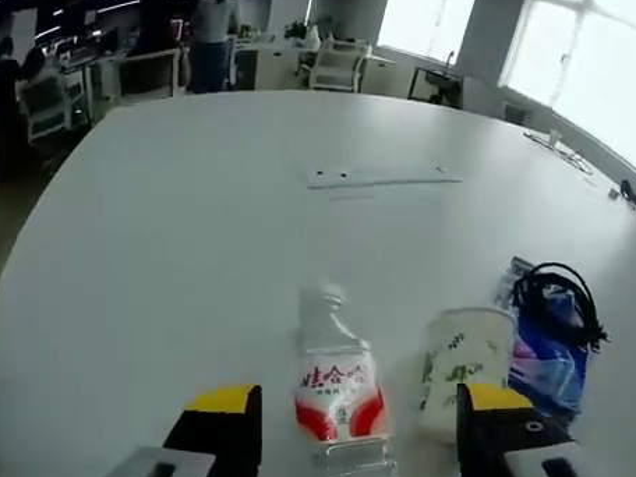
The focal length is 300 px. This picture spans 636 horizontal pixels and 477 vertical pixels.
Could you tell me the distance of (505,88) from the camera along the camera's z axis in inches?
84.09

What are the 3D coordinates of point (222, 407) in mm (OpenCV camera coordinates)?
(-38, 62, 94)

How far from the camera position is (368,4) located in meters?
3.738

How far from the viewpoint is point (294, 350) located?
0.203 meters

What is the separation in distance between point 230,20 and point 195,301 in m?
2.637

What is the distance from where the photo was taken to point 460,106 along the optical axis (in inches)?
47.79

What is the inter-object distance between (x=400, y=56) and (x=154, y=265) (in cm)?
421.9

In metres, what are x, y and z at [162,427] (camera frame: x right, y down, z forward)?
(-0.108, 0.119, 0.143)

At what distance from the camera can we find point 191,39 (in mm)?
1960

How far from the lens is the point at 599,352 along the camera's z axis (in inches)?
7.89

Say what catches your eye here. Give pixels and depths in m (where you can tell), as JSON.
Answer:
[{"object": "thin flat strip", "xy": [380, 177], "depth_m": 0.426}, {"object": "white table", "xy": [184, 261], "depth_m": 0.258}, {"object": "blue packet", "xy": [548, 352], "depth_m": 0.172}, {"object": "coiled black cable", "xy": [559, 300]}, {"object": "white paper cup", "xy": [460, 370], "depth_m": 0.140}, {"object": "clear water bottle", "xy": [345, 414]}]

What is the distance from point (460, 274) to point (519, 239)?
16.0 cm

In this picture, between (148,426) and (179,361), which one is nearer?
(148,426)

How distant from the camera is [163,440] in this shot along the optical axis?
5.39 inches

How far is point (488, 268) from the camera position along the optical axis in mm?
296

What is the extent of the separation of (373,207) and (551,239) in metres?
0.313

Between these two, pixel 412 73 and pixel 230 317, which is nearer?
pixel 230 317

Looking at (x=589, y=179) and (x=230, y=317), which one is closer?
(x=230, y=317)
